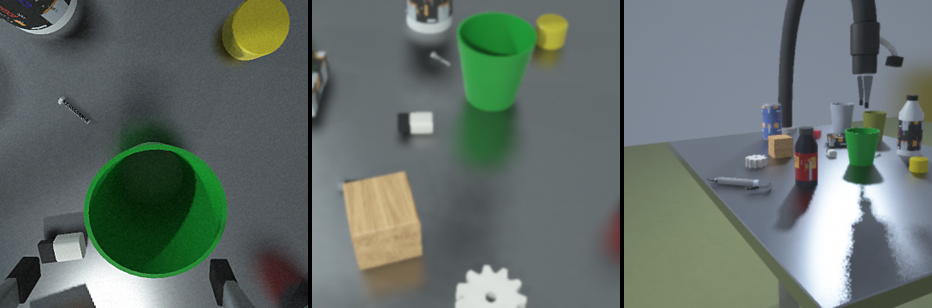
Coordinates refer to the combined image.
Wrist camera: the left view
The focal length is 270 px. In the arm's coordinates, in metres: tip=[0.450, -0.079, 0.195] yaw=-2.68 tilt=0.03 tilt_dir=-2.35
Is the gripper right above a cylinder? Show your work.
Cylinder: pixel (256, 28)
Going straight down, the gripper lands at: (136, 170)
Offset right in the image ≈ 0.087 m
Offset up in the image ≈ 0.112 m
Image right, in the arm's axes = (cos(yaw), sin(yaw)) = (cos(-2.68), sin(-2.68)) = (-0.895, -0.445)
Image up, in the arm's axes = (-sin(yaw), cos(yaw)) = (0.445, -0.895)
Move = offset right × image right + offset up × image up = 0.087 × (-0.895, -0.445) + 0.112 × (0.445, -0.895) = (-0.028, -0.139) m
New position = tip + move = (0.450, -0.079) + (-0.028, -0.139) = (0.422, -0.218) m
Length of the move = √((-0.028)² + (-0.139)²) = 0.142 m
Lined up (within 0.02 m)? 0.142 ≥ 0.02, so no
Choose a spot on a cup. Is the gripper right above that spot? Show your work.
Cup: pixel (155, 210)
Going straight down, the gripper lands at: (136, 170)
Offset right in the image ≈ 0.017 m
Offset up in the image ≈ -0.034 m
Image right, in the arm's axes = (cos(yaw), sin(yaw)) = (cos(-2.68), sin(-2.68)) = (-0.895, -0.445)
Image up, in the arm's axes = (-sin(yaw), cos(yaw)) = (0.445, -0.895)
Move = offset right × image right + offset up × image up = 0.017 × (-0.895, -0.445) + (-0.034) × (0.445, -0.895) = (-0.030, 0.023) m
New position = tip + move = (0.450, -0.079) + (-0.030, 0.023) = (0.420, -0.056) m
Length of the move = √((-0.030)² + 0.023²) = 0.038 m
Lined up (within 0.02 m)? 0.038 ≥ 0.02, so no
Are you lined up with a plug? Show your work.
Plug: pixel (63, 248)
Going straight down, the gripper lands at: (136, 170)
Offset right in the image ≈ -0.065 m
Offset up in the image ≈ -0.068 m
Image right, in the arm's axes = (cos(yaw), sin(yaw)) = (cos(-2.68), sin(-2.68)) = (-0.895, -0.445)
Image up, in the arm's axes = (-sin(yaw), cos(yaw)) = (0.445, -0.895)
Move = offset right × image right + offset up × image up = -0.065 × (-0.895, -0.445) + (-0.068) × (0.445, -0.895) = (0.028, 0.090) m
New position = tip + move = (0.450, -0.079) + (0.028, 0.090) = (0.478, 0.011) m
Length of the move = √(0.028² + 0.090²) = 0.094 m
Lined up (within 0.02 m)? 0.094 ≥ 0.02, so no
